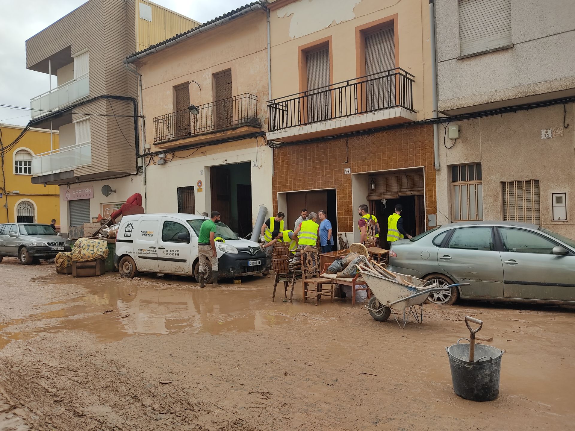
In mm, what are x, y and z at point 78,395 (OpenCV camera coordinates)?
(-1921, 1662, 4207)

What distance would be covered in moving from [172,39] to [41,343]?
1376 cm

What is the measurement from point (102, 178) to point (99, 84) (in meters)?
4.24

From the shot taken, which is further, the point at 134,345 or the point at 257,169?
the point at 257,169

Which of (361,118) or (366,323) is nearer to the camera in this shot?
(366,323)

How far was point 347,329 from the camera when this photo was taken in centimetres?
644

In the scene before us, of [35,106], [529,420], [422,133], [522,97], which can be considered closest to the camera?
[529,420]

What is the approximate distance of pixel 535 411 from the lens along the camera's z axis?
3.68 metres

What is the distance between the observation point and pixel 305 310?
779 centimetres

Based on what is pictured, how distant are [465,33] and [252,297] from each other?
7644 millimetres

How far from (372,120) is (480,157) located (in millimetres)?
2706

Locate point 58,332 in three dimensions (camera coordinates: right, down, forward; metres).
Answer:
(-3.39, 1.73, 6.75)

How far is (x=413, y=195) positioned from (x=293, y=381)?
892 centimetres

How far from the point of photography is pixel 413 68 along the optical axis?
38.0 ft

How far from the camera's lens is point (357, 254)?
805 cm

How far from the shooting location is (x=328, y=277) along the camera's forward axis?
8.16m

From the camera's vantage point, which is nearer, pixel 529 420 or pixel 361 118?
pixel 529 420

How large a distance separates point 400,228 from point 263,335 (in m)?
5.93

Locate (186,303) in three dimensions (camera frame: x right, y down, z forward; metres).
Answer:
(-1.94, 1.71, 8.80)

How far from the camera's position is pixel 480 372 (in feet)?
12.5

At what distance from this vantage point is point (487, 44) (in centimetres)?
1016

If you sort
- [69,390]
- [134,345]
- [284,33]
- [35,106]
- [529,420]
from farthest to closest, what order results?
[35,106]
[284,33]
[134,345]
[69,390]
[529,420]

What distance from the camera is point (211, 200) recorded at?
1719 centimetres
